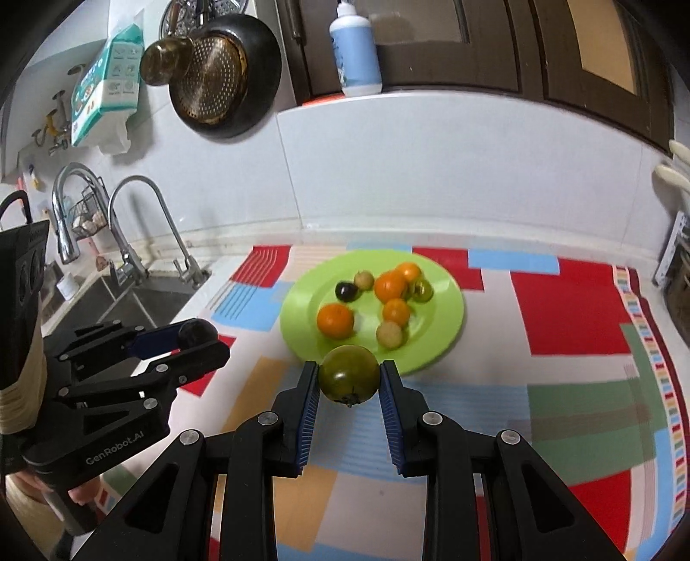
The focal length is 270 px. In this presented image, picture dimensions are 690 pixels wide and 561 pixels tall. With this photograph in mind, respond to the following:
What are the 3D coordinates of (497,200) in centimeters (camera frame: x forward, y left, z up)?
(32.1, -21.3, 13.9)

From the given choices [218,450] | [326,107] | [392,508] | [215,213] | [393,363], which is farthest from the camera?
[215,213]

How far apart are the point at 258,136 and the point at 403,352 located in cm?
37.7

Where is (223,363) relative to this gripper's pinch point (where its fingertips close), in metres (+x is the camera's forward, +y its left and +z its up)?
(0.019, 0.079, -0.005)

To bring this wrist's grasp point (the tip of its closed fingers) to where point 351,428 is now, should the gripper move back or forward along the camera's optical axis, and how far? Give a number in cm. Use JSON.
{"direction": "forward", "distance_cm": 8.6}

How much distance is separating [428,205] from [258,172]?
0.914ft

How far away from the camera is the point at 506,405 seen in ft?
0.659

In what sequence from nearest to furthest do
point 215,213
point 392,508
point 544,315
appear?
point 392,508, point 544,315, point 215,213

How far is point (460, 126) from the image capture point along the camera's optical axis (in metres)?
0.269

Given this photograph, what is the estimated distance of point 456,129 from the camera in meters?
0.274

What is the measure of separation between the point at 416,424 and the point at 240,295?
0.369m

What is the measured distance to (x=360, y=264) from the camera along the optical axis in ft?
1.246

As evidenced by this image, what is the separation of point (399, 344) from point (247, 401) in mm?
169

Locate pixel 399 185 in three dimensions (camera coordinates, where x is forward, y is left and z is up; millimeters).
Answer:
(353, -72, 160)

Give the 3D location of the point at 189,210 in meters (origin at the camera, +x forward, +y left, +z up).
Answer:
(0.483, 0.347, 0.188)

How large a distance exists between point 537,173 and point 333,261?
331 millimetres

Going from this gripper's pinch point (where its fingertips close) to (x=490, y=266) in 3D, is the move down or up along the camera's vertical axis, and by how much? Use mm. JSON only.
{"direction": "up", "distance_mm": 80}

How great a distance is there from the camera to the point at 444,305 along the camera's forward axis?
0.293 meters

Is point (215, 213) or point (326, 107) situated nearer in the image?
point (326, 107)

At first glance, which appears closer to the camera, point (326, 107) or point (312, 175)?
point (326, 107)

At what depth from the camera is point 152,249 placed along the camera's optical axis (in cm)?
59.1

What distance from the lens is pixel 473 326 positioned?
280 millimetres

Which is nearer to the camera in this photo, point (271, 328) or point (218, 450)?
point (218, 450)

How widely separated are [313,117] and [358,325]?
0.293 m

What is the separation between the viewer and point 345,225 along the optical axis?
421 mm

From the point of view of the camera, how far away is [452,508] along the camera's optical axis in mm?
40

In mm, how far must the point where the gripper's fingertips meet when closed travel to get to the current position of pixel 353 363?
23
